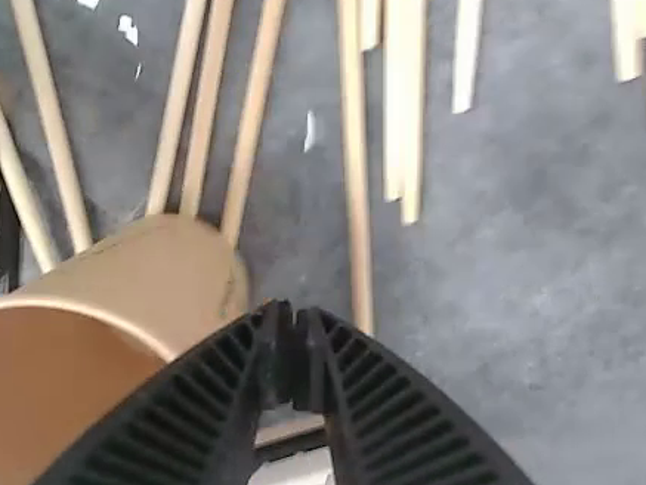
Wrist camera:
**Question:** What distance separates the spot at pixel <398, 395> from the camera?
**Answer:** 10.6 cm

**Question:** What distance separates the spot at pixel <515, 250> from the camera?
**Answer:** 23.1 cm

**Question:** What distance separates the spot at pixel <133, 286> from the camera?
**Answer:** 16.4 cm

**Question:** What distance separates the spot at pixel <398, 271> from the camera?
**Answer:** 23.6 cm

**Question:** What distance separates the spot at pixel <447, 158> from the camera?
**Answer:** 22.2 cm

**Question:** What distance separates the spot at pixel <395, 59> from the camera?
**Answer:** 21.1 cm

